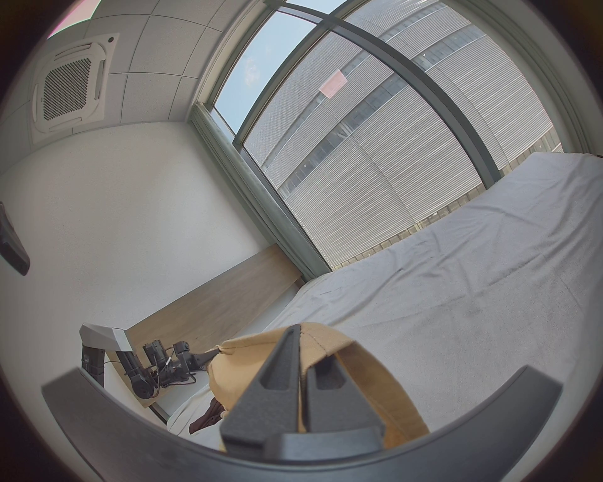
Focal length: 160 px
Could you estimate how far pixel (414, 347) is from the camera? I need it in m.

0.275 m

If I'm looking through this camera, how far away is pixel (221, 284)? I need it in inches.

40.6 in

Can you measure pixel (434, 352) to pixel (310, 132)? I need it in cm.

142.9 cm

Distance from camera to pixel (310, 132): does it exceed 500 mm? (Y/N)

Y

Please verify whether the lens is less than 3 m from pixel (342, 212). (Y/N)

Y

